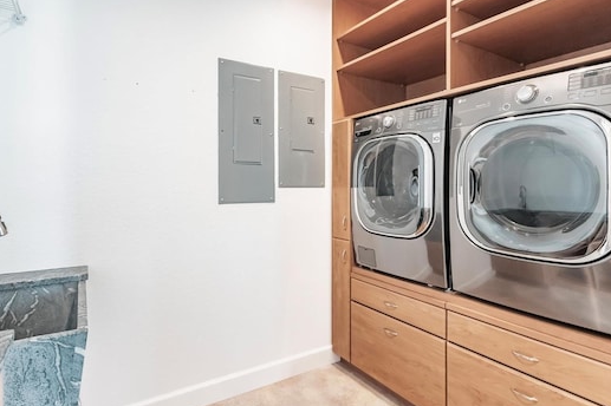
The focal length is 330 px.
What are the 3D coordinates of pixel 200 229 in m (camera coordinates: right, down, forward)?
(-0.60, 0.15, 1.82)

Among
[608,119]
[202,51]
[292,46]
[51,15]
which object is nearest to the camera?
[608,119]

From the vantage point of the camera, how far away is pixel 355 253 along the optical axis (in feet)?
7.03

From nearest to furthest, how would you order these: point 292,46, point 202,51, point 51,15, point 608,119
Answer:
point 608,119 < point 51,15 < point 202,51 < point 292,46

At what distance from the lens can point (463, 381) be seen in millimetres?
1559

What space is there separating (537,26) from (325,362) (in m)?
2.24

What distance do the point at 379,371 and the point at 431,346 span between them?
1.39 feet

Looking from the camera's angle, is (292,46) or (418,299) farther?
(292,46)

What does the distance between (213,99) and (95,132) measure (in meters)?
0.63

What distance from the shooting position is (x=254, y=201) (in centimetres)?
199

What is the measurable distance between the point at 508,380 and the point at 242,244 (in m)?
1.39

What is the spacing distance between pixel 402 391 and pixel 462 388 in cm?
37

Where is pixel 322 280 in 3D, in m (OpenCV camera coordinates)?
(0.10, 0.53, 2.31)

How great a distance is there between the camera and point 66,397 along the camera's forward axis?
939 millimetres

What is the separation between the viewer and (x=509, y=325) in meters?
1.41

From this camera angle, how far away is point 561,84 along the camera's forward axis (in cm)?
124

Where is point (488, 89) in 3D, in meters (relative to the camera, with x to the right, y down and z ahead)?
(0.77, -0.49, 1.44)

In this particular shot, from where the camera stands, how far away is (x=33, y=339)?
35.2 inches

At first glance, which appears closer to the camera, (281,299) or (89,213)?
(89,213)

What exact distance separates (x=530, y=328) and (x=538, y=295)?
136 millimetres

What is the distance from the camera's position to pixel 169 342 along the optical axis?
175 centimetres

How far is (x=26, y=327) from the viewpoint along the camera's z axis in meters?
1.28

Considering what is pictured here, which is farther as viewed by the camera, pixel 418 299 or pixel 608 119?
pixel 418 299
